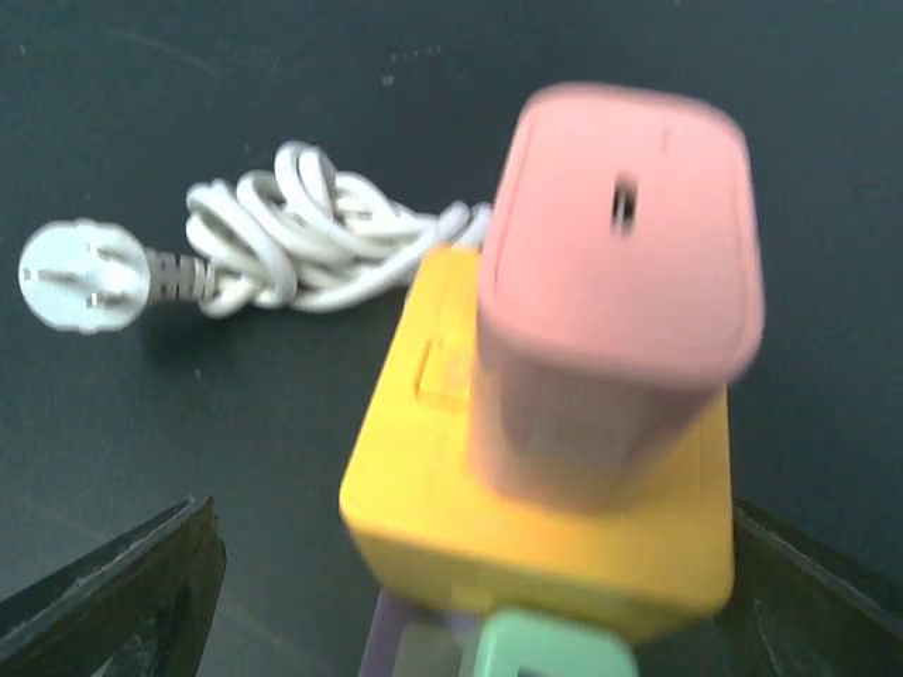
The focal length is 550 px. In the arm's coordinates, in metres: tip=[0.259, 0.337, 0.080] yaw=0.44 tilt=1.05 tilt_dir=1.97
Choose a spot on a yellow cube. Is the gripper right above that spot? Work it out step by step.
Yellow cube: at (522, 522)
Where the gripper would land: (461, 532)
Gap right in the image: about 0.007 m
Gap up in the image: about -0.003 m
Image right, in the arm's axes = (cos(yaw), sin(yaw)) = (cos(0.44), sin(0.44)) = (0.905, 0.426)
Image up, in the arm's axes = (-sin(yaw), cos(yaw)) = (-0.426, 0.905)
Move = gap right * image right + gap up * image up = 0.007 * (0.905, 0.426) + (-0.003) * (-0.426, 0.905) = (0.008, 0.000) m
Target = tip + move = (0.259, 0.337) + (0.008, 0.000) = (0.267, 0.337) m
Length of the move = sqrt(0.008^2 + 0.000^2) = 0.008 m
Lined up (within 0.02 m)? 0.008 < 0.02, so yes
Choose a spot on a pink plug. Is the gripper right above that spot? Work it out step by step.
Pink plug: at (621, 268)
Where the gripper would land: (461, 532)
Gap right in the image: about 0.012 m
Gap up in the image: about 0.011 m
Image right, in the arm's axes = (cos(yaw), sin(yaw)) = (cos(0.44), sin(0.44)) = (0.905, 0.426)
Image up, in the arm's axes = (-sin(yaw), cos(yaw)) = (-0.426, 0.905)
Move = gap right * image right + gap up * image up = 0.012 * (0.905, 0.426) + 0.011 * (-0.426, 0.905) = (0.006, 0.015) m
Target = tip + move = (0.259, 0.337) + (0.006, 0.015) = (0.265, 0.352) m
Length of the move = sqrt(0.006^2 + 0.015^2) = 0.016 m
Lined up (within 0.02 m)? 0.016 < 0.02, so yes
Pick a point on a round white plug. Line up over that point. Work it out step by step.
Round white plug: at (78, 275)
Where the gripper would land: (461, 532)
Gap right in the image: about -0.111 m
Gap up in the image: about 0.079 m
Image right, in the arm's axes = (cos(yaw), sin(yaw)) = (cos(0.44), sin(0.44)) = (0.905, 0.426)
Image up, in the arm's axes = (-sin(yaw), cos(yaw)) = (-0.426, 0.905)
Move = gap right * image right + gap up * image up = -0.111 * (0.905, 0.426) + 0.079 * (-0.426, 0.905) = (-0.134, 0.024) m
Target = tip + move = (0.259, 0.337) + (-0.134, 0.024) = (0.125, 0.361) m
Length of the move = sqrt((-0.134)^2 + 0.024^2) = 0.136 m
Lined up before the move (within 0.02 m)? 0.136 >= 0.02, so no
